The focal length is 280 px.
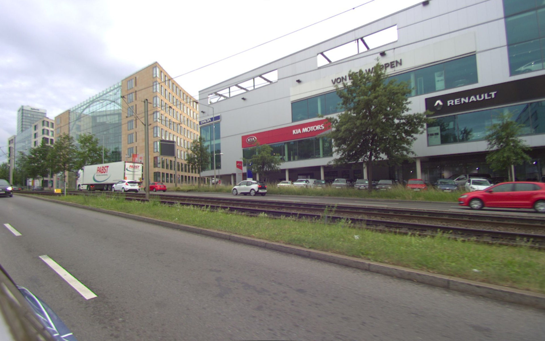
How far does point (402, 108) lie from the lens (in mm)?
21173

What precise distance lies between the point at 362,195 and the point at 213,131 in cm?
2194

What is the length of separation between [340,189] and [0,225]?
2306cm

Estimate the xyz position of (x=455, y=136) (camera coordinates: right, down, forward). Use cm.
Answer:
(1921, -325, 2901)

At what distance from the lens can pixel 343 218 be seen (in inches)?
385

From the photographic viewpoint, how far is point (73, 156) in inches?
2836

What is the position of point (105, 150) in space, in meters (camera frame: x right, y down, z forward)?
(-35.42, -4.05, 61.75)

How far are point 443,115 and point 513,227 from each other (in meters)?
25.3

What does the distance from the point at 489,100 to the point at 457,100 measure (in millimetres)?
2615

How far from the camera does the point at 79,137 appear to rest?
5999 cm

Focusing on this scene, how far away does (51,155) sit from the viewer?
7159cm

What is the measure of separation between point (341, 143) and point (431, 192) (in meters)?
7.91

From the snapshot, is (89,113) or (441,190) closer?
(441,190)

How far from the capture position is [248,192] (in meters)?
28.8

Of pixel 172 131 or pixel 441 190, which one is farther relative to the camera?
pixel 172 131

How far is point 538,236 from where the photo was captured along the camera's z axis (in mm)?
6663

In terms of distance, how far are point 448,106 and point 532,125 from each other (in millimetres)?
6920

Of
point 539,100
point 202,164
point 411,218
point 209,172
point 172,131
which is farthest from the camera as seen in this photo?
point 172,131

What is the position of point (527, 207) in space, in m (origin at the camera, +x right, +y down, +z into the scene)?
(11.90, 1.67, 13.00)

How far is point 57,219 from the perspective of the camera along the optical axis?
10346mm

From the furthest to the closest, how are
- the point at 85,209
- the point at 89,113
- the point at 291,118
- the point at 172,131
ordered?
the point at 172,131, the point at 291,118, the point at 89,113, the point at 85,209

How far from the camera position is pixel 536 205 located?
12.8 metres
